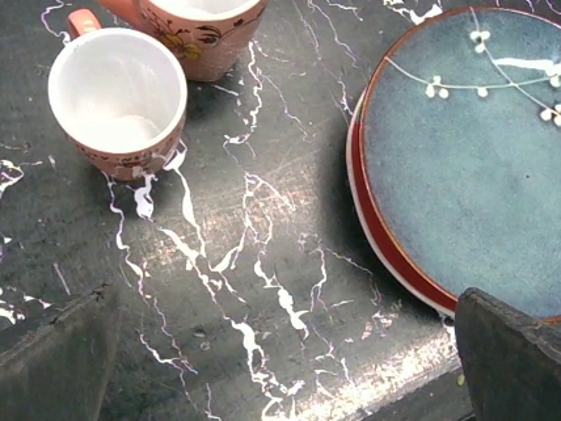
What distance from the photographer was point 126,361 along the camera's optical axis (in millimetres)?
345

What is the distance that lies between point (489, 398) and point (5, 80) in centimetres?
35.9

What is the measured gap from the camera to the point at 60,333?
0.113 meters

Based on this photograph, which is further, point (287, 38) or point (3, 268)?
point (287, 38)

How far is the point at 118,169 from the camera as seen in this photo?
32.4 cm

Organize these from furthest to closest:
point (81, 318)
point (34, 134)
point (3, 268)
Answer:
point (34, 134), point (3, 268), point (81, 318)

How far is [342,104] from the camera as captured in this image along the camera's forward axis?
1.345ft

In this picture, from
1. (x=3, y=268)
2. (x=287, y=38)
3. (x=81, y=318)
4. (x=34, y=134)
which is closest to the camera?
(x=81, y=318)

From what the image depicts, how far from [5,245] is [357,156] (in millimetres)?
222

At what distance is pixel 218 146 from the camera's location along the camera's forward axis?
15.24 inches

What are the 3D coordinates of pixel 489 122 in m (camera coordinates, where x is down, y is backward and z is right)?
(-0.059, -0.382, 0.142)

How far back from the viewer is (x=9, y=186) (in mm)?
358

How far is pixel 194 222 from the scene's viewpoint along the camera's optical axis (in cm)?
37.2

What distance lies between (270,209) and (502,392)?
276mm

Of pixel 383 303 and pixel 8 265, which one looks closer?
pixel 8 265

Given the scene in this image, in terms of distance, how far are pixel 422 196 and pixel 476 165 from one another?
47mm

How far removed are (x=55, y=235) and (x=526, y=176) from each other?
0.308 m

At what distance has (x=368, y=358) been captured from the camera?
37.0 cm

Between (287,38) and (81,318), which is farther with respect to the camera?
(287,38)

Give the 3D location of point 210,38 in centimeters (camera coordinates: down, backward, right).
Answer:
(-9.3, -31.1, -3.8)

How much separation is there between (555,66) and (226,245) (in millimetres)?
259

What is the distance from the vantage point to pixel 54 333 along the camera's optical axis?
110 millimetres

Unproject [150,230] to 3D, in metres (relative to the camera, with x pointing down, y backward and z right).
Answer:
(0.013, -0.366, -0.083)
